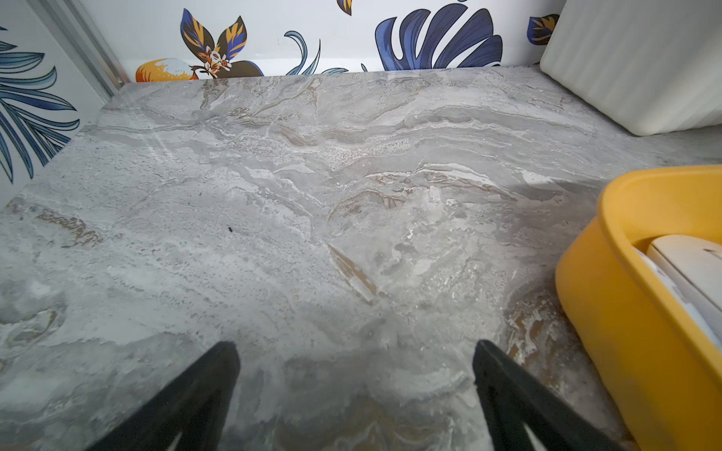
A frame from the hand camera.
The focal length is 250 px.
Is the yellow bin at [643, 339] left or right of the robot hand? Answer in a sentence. The yellow bin at [643, 339] is positioned to the gripper's right.
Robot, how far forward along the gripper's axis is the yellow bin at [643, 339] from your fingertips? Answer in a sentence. Along the gripper's pointing direction, the yellow bin at [643, 339] lies ahead of the fingertips by 1.1 centimetres.
